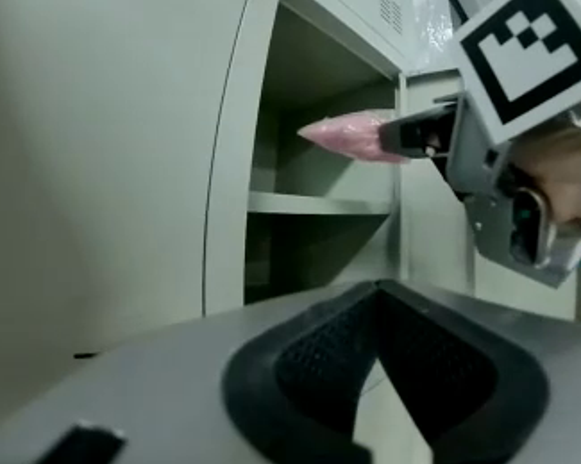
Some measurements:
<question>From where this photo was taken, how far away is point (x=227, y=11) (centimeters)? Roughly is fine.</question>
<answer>17 centimeters</answer>
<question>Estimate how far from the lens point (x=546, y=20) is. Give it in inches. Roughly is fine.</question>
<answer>2 inches</answer>
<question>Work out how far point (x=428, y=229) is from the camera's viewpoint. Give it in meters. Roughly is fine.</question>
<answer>0.35 meters</answer>
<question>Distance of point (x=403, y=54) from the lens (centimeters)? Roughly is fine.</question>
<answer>34 centimeters</answer>
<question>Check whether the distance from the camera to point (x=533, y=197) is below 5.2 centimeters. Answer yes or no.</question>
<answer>no</answer>
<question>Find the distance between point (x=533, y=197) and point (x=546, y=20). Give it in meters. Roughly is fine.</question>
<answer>0.09 meters</answer>
